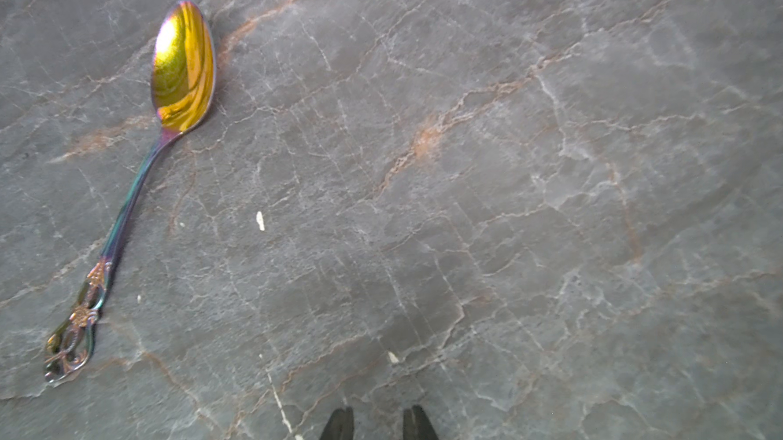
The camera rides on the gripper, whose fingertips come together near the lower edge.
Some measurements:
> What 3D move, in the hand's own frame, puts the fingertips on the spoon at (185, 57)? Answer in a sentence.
Along the gripper's own axes, the spoon is offset from the fingertips by 0.090 metres left, 0.102 metres up and 0.095 metres forward.
